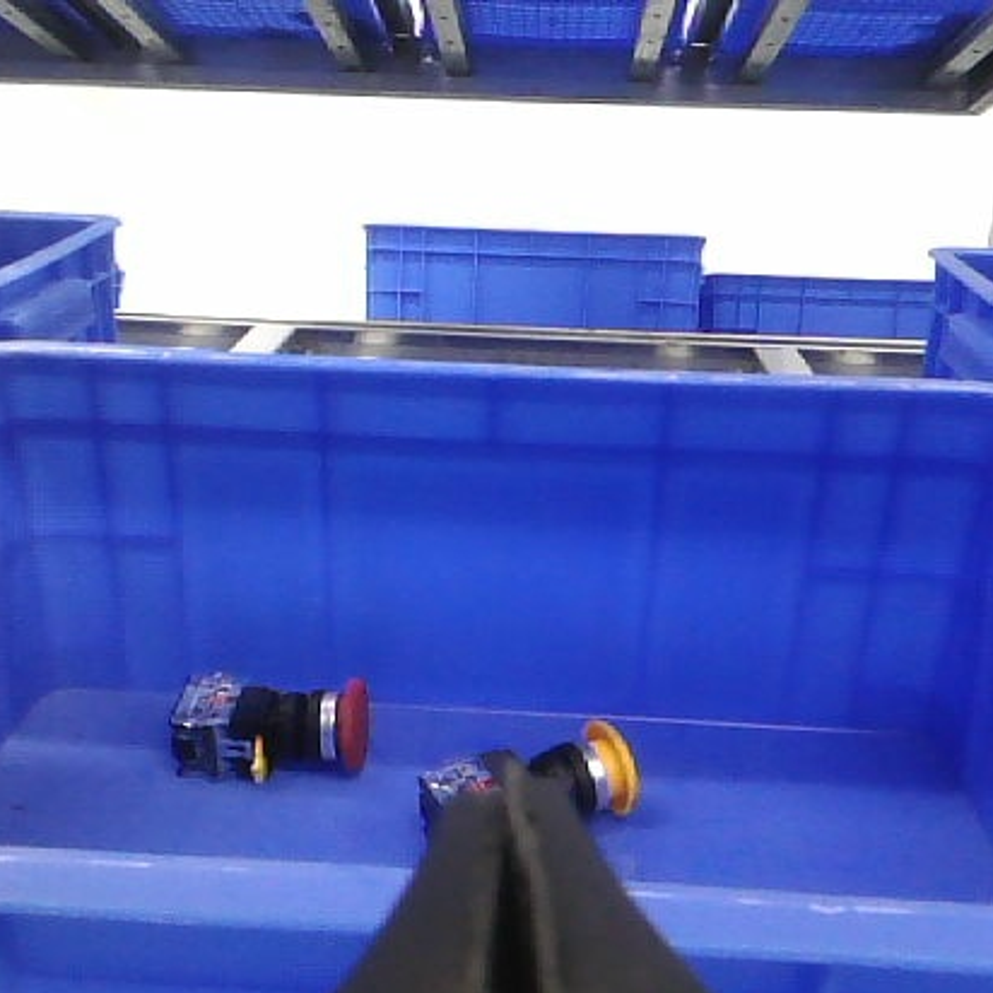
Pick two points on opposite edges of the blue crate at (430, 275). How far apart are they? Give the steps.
Actual size ≈ 41.3 cm
Edge pixels: (370, 272), (698, 284)
Size in pixels = √((698 − 370)² + (284 − 272)²) = 328 px
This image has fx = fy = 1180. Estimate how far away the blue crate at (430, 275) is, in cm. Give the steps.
Distance = focal length × actual size ÷ size in pixels = 1180 × 41.3 ÷ 328 = 148.6 cm
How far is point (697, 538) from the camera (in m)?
0.496
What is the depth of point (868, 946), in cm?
18.5
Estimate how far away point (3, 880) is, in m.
0.193
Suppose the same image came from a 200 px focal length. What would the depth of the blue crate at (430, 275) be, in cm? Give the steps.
Distance = focal length × actual size ÷ size in pixels = 200 × 41.3 ÷ 328 = 25.2 cm
